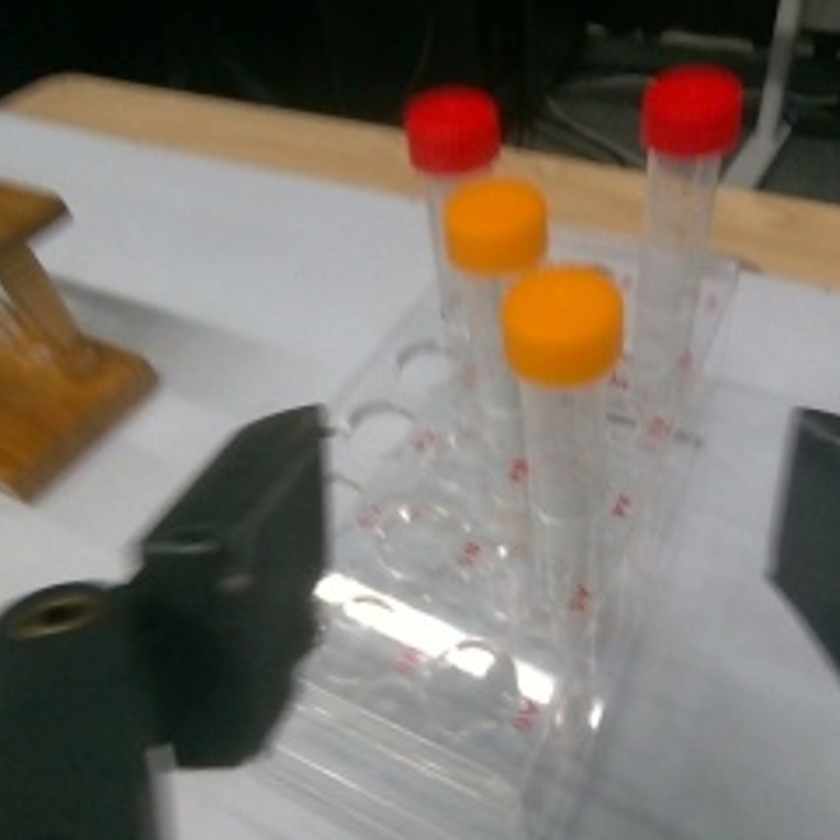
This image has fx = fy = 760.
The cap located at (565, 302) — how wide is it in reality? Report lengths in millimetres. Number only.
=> 19
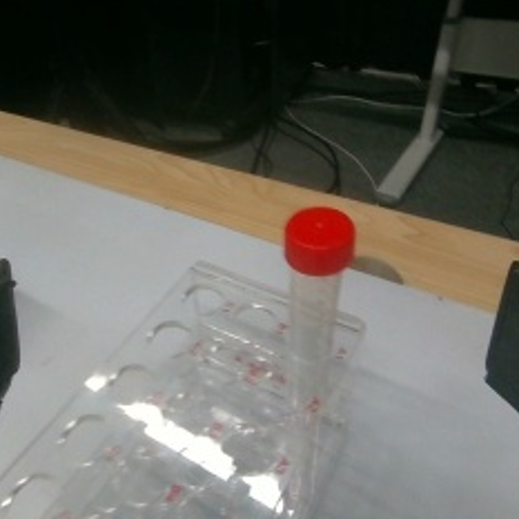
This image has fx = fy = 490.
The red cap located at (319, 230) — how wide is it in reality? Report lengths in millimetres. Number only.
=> 19
